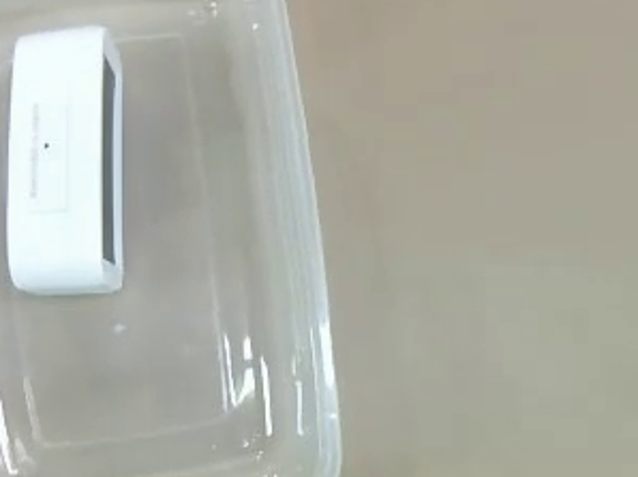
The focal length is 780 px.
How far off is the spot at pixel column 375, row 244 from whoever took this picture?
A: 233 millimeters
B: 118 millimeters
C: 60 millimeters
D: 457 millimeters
D
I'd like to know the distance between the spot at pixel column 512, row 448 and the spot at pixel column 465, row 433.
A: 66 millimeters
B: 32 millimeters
B
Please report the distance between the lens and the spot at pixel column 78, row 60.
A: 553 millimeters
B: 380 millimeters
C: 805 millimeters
B
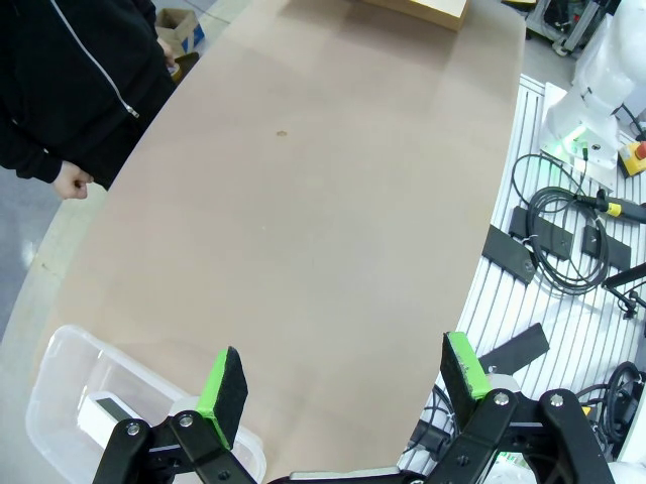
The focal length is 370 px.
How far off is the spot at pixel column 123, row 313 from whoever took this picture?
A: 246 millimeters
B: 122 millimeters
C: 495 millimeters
C
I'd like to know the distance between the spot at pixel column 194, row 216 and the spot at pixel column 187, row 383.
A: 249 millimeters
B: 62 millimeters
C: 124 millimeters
A
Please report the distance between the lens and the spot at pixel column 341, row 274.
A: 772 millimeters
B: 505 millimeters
B
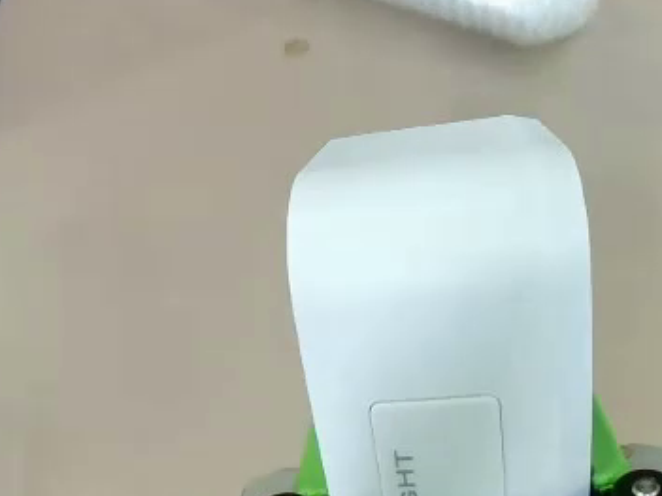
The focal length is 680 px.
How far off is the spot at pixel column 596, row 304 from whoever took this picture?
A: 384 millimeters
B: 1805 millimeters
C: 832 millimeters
A
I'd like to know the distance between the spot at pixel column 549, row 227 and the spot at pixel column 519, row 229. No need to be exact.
4 millimeters.
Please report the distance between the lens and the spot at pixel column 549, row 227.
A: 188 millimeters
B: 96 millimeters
B
